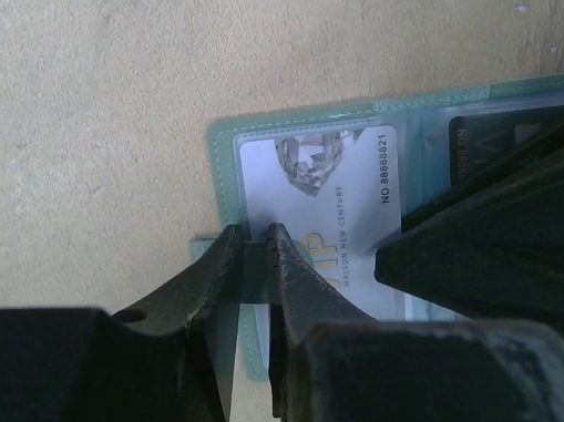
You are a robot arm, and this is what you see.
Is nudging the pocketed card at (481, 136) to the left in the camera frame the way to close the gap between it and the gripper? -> Yes
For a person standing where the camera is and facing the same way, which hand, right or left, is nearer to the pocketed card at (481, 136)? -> Right
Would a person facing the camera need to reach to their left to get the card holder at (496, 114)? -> Yes
